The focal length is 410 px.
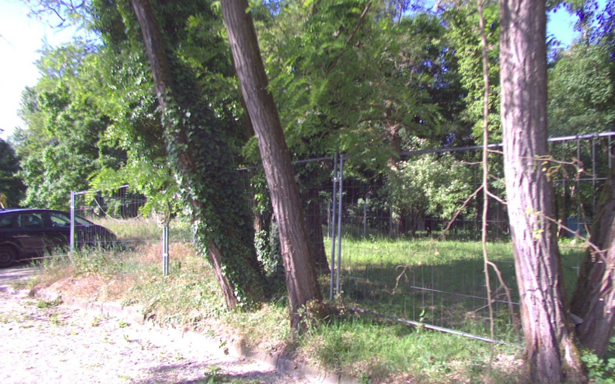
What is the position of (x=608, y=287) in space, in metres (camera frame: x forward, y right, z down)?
(6.41, 4.79, 1.48)

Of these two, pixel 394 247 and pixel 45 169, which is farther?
pixel 45 169

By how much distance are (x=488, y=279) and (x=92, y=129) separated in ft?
111

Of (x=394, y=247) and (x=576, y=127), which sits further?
(x=576, y=127)

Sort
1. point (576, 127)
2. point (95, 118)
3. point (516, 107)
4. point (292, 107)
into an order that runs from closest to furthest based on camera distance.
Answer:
point (516, 107) → point (292, 107) → point (576, 127) → point (95, 118)

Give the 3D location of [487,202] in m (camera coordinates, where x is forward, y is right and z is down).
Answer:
(22.86, 10.09, 0.54)

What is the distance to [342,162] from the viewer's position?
4974 millimetres

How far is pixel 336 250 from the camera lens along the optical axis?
5.00m

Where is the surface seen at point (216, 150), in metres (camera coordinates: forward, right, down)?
(5.36, -1.18, -0.52)

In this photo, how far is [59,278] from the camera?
809 cm

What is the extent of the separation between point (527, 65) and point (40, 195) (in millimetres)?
42969

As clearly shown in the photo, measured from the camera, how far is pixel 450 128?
30.6 feet

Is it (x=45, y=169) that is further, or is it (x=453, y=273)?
(x=45, y=169)

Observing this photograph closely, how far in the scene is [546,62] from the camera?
2468 millimetres

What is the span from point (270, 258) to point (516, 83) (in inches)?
186

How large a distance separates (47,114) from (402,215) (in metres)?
36.9

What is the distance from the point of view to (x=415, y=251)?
45.3ft

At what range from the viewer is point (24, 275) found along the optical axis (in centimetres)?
1021

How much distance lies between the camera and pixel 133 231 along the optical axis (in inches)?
606

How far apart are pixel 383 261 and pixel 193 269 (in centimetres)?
519

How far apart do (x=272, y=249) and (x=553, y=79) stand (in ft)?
16.2

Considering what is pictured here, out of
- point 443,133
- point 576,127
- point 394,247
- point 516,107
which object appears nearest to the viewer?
point 516,107

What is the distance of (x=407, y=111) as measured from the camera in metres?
4.19
